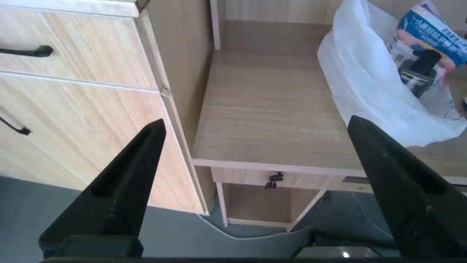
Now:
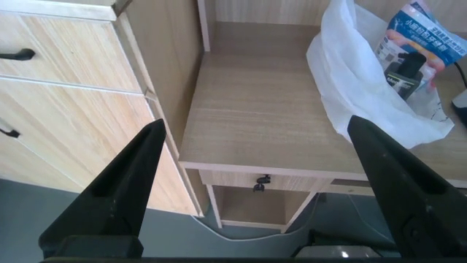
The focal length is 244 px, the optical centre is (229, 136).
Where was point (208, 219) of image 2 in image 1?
[214, 218]
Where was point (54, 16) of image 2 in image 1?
[75, 13]
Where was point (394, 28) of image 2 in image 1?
[403, 28]
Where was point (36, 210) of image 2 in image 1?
[41, 208]
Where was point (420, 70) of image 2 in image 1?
[434, 68]
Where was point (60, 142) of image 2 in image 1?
[70, 140]
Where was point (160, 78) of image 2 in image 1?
[174, 75]
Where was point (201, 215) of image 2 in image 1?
[207, 214]
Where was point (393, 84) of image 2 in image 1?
[407, 81]
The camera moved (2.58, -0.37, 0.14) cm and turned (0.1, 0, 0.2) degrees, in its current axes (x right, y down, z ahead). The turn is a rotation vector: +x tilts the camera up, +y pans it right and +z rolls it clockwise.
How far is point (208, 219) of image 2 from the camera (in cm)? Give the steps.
In image 1: (214, 218)
Lens distortion: small
With the camera's turn undone = (214, 218) rotated by (-0.1, 0, -0.2) degrees = (214, 219)
Parallax in x = 214 − 208 = 6 px, too small to triangulate
Estimated depth ≈ 109.3 cm
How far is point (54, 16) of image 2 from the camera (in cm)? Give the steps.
In image 1: (75, 13)
Lens distortion: small
With the camera's turn undone = (75, 13) rotated by (-0.1, 0, -0.2) degrees = (75, 14)
Parallax in x = 75 − 54 = 21 px
Pixels from centre = 75 − 229 = -154 px
Depth = (focal length × move right − pixels from centre × move ahead) / parallax = (244 × 2.58 − (-154) × 0.14) / 21 = (629.52 − (-21.56)) / 21 = 651.08 / 21 = 31.0 cm
